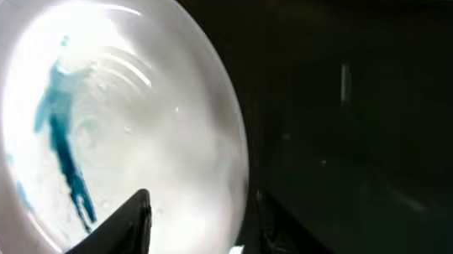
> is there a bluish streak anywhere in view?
yes, there is.
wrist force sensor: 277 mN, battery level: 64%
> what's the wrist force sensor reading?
the wrist force sensor reads 277 mN.
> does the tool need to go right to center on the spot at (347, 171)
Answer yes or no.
Yes
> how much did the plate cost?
i can't tell the plate's price from a photo.
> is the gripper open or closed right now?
it's open, with a gap between the two fingers.
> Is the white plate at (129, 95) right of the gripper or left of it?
left
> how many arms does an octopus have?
an octopus has eight arms.
